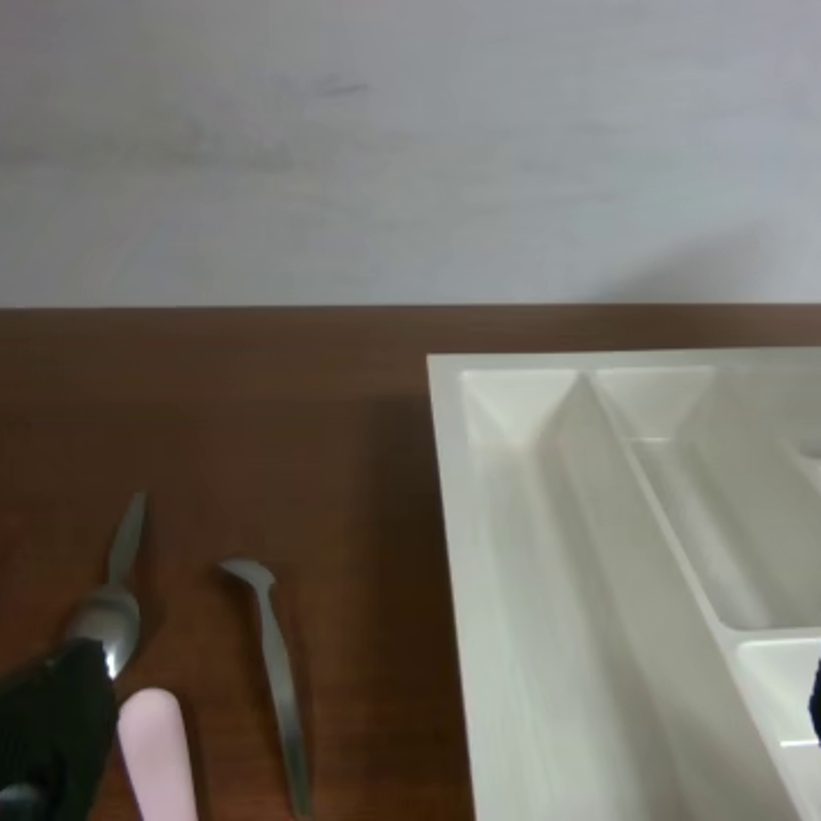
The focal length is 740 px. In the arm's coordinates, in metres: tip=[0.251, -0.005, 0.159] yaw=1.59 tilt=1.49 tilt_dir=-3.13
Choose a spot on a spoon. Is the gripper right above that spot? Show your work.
Spoon: pixel (110, 619)
Spot straight below the gripper: below the picture
Gap right in the picture ≈ -0.143 m
Gap up in the picture ≈ 0.155 m
Picture right, in the arm's axes = (cos(yaw), sin(yaw)) = (cos(1.59), sin(1.59)) = (-0.019, 1.000)
Picture up, in the arm's axes = (-sin(yaw), cos(yaw)) = (-1.000, -0.019)
Move = gap right * picture right + gap up * picture up = -0.143 * (-0.019, 1.000) + 0.155 * (-1.000, -0.019) = (-0.152, -0.146) m
Target = tip + move = (0.251, -0.005) + (-0.152, -0.146) = (0.099, -0.151) m
Length of the move = sqrt((-0.152)^2 + (-0.146)^2) = 0.211 m
Lined up (within 0.02 m)? 0.211 >= 0.02, so no
